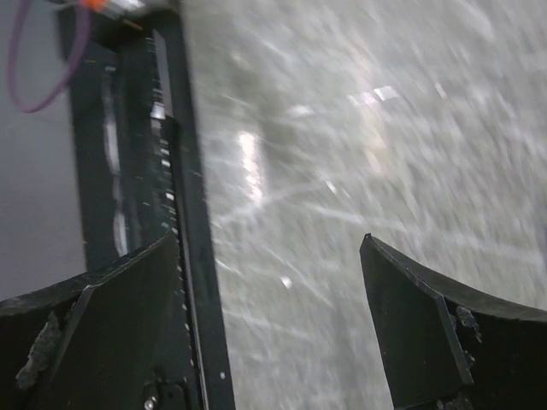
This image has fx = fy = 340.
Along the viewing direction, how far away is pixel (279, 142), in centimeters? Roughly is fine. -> 36
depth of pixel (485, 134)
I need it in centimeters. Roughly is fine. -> 32
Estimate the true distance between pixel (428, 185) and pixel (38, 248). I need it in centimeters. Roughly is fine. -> 44
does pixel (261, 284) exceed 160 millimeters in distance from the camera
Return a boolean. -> true
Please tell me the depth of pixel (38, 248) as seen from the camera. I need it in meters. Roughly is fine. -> 0.40
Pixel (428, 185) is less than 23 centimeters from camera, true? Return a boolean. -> false
